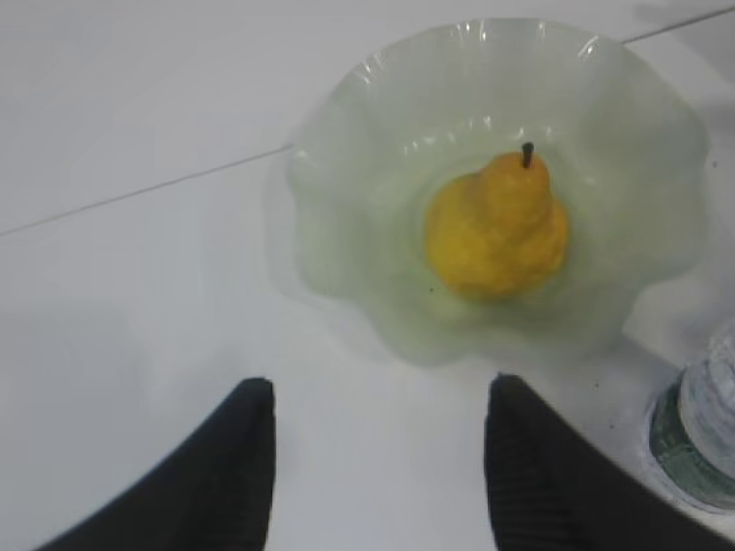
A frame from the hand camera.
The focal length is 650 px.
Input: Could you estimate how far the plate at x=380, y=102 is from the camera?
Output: approx. 397 mm
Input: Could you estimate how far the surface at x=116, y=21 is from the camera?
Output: approx. 537 mm
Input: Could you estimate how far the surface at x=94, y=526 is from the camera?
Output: approx. 74 mm
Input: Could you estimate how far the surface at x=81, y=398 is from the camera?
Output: approx. 389 mm
